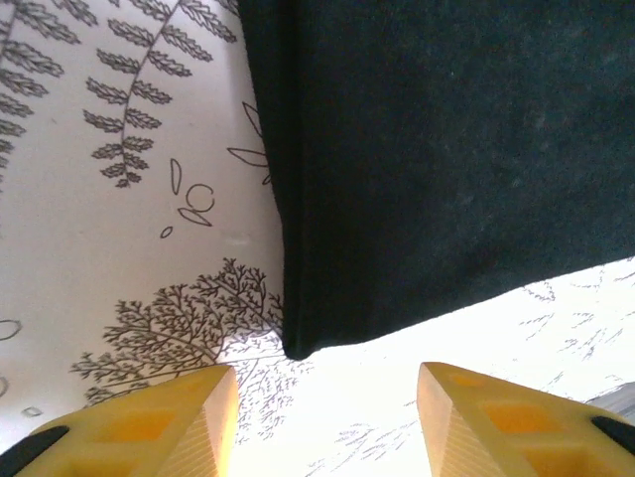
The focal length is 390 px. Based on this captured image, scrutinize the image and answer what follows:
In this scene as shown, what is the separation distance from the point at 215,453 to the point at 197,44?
0.255 feet

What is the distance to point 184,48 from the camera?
67mm

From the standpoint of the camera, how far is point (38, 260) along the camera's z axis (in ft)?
0.233

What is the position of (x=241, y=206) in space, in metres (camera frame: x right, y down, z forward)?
(-0.017, -0.007, 0.084)

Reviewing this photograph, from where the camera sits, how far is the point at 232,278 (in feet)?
0.295

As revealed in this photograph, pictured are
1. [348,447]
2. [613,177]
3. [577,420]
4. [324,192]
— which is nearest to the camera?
[577,420]

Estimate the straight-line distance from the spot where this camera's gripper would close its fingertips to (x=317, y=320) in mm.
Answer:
15

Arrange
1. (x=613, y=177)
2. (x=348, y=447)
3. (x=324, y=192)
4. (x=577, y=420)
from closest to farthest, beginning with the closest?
1. (x=577, y=420)
2. (x=324, y=192)
3. (x=613, y=177)
4. (x=348, y=447)

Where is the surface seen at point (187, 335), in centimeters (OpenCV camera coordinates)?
(-3.2, 2.3, 9.1)

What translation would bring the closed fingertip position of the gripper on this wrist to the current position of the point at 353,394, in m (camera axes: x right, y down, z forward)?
(0.009, 0.016, 0.031)

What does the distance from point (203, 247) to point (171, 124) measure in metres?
0.026

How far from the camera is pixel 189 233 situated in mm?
81

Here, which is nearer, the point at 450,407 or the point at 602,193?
the point at 450,407

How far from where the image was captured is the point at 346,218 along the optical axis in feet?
0.295

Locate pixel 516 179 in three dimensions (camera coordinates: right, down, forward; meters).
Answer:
(0.054, -0.016, 0.105)

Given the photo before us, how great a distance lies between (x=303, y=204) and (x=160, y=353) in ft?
0.158

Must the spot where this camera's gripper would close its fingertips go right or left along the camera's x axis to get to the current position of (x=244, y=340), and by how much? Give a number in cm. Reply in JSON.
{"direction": "left", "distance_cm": 2.1}

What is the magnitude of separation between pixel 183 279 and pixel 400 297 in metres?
0.056

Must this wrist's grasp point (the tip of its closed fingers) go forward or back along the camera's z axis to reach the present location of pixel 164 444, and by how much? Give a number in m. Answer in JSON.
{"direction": "back", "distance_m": 0.035}

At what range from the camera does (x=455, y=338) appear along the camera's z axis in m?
0.135

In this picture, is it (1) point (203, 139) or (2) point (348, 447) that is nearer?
(1) point (203, 139)

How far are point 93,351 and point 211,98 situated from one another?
5.9 cm

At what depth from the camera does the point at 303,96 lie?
75mm

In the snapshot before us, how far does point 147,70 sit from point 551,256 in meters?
0.121

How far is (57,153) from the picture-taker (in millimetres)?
66

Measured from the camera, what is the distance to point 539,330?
157 millimetres

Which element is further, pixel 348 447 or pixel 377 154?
pixel 348 447
